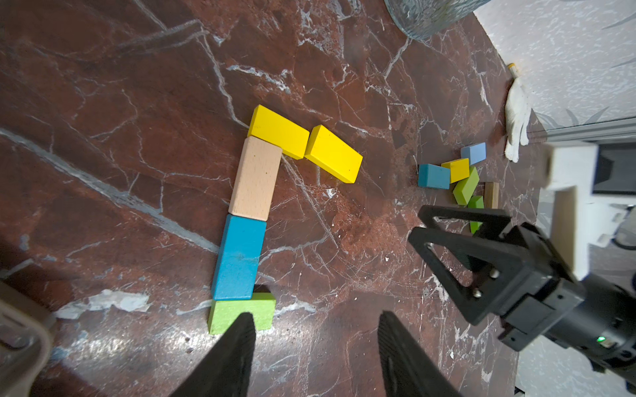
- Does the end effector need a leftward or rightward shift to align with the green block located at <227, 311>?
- Left
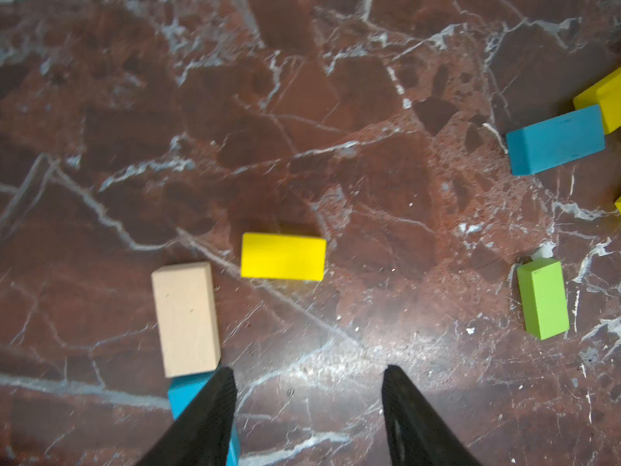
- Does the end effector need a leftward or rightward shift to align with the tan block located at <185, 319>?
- Left
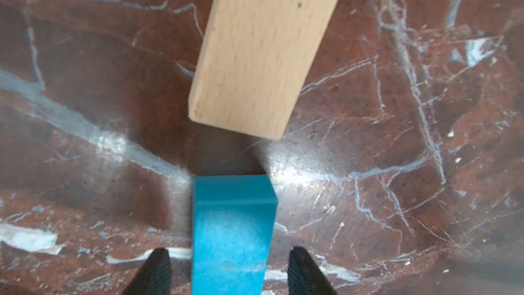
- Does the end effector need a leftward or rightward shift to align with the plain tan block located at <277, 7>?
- Right
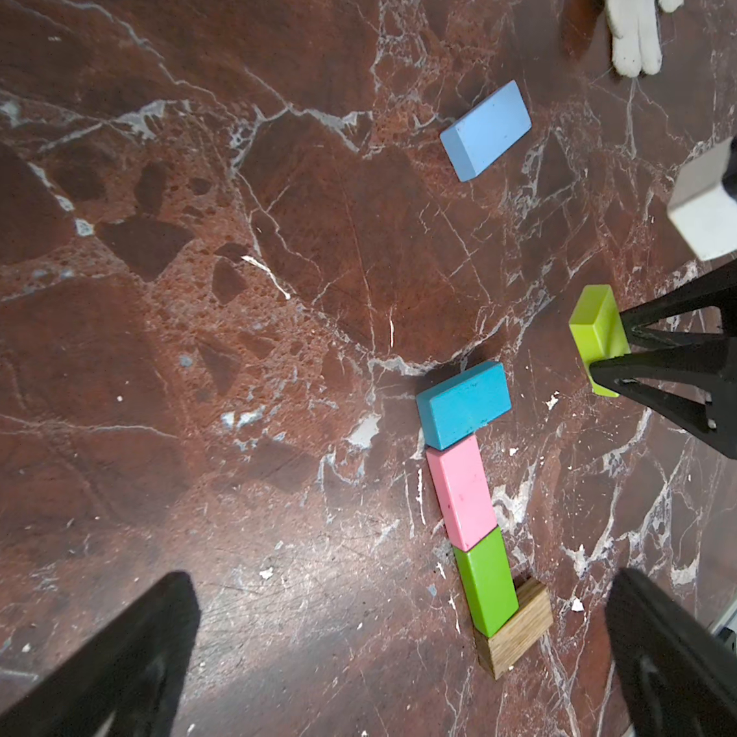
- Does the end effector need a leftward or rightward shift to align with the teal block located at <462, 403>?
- Right
